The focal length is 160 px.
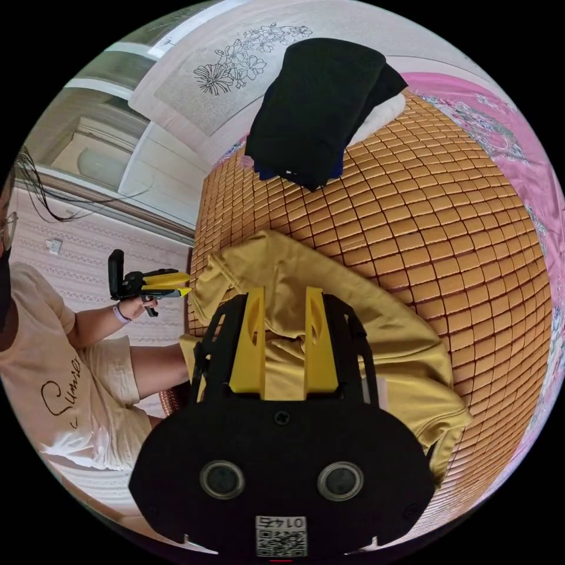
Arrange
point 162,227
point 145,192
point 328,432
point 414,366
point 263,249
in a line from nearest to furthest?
1. point 328,432
2. point 414,366
3. point 263,249
4. point 145,192
5. point 162,227

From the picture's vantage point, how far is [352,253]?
0.795 feet

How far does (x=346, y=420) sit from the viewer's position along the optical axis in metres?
0.041

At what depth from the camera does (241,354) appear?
0.071 metres

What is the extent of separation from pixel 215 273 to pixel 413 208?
1.411ft

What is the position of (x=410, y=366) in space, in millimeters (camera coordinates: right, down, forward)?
(168, 104, 163)

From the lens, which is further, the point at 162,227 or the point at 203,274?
the point at 162,227

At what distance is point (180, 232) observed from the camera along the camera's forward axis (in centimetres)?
133.6

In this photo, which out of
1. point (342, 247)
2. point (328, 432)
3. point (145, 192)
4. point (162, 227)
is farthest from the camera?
point (162, 227)

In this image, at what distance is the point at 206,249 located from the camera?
1.562 ft

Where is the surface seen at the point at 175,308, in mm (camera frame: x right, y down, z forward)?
(-1007, 201, 1362)

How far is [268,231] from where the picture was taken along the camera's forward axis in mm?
320

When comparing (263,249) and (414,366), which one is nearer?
(414,366)

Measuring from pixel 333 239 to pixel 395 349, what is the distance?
192 mm

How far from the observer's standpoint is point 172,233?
1.285 m

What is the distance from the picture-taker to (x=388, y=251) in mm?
213

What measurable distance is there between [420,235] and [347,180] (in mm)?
170

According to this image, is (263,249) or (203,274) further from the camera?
(203,274)

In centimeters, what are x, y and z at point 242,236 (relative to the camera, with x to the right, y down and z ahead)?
(-9.9, -12.4, 39.2)

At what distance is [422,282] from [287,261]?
21.8cm

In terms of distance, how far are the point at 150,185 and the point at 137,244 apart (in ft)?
2.036

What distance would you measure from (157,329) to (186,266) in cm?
70.1

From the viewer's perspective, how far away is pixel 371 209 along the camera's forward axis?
0.234 m
